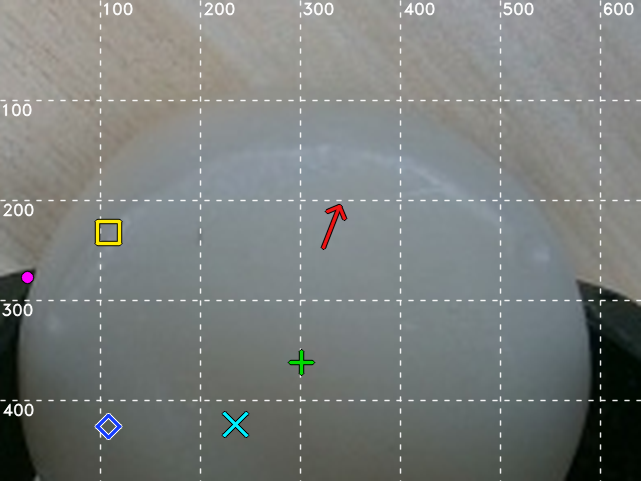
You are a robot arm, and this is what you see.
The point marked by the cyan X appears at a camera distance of 2.9 inches.
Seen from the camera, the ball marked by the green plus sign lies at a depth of 2.9 inches.
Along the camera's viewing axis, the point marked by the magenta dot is 4.2 inches out.
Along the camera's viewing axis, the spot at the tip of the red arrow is 2.8 inches out.
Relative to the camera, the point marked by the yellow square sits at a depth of 2.8 inches.
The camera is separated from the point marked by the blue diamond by 2.9 inches.
